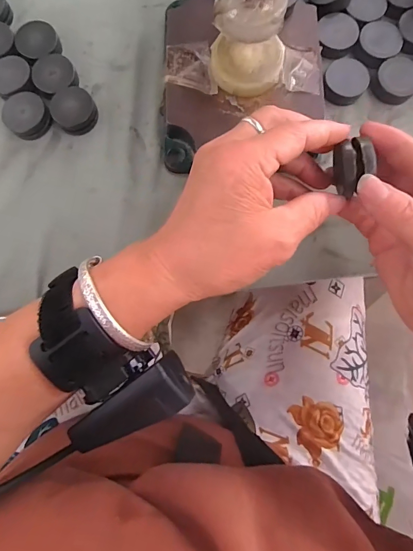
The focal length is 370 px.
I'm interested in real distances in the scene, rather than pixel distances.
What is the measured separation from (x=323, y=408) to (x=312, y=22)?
1.028 ft

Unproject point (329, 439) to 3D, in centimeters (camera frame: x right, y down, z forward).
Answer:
(10.4, 13.7, 34.2)

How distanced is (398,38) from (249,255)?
23.8cm

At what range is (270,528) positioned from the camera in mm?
212

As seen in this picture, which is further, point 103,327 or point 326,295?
point 326,295

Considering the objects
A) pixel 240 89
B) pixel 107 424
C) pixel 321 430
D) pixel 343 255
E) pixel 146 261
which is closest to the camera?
pixel 146 261

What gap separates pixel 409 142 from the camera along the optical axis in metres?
0.199

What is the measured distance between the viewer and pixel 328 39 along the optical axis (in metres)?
0.272

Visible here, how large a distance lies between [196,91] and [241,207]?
12.7 centimetres

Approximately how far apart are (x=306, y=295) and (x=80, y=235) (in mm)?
208

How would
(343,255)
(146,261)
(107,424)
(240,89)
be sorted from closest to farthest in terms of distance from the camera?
(146,261) < (107,424) < (240,89) < (343,255)

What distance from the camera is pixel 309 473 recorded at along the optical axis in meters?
0.266

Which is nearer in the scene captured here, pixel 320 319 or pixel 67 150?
pixel 67 150

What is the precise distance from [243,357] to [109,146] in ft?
0.779

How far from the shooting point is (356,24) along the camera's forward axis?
10.82 inches

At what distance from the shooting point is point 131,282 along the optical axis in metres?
0.185

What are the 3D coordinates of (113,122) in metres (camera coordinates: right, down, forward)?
(-0.073, -0.122, 0.276)

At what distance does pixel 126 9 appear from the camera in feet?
0.927

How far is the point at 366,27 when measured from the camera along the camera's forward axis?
27.7 centimetres

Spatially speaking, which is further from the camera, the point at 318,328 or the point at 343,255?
the point at 318,328

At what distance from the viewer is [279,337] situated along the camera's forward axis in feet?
1.173

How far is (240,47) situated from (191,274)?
6.49 inches

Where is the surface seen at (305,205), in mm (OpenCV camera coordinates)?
(52, -38, 198)
